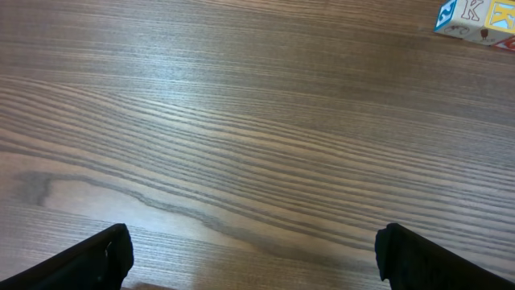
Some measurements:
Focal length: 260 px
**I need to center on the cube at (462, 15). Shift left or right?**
Right

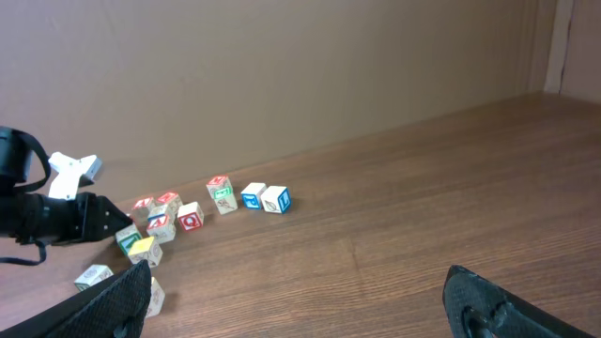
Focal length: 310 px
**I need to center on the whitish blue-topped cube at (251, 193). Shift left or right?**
Left

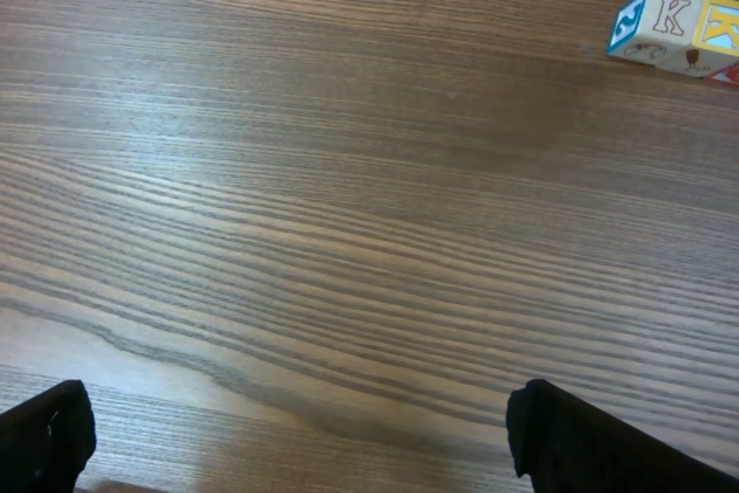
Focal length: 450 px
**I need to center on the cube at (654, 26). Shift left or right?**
Right

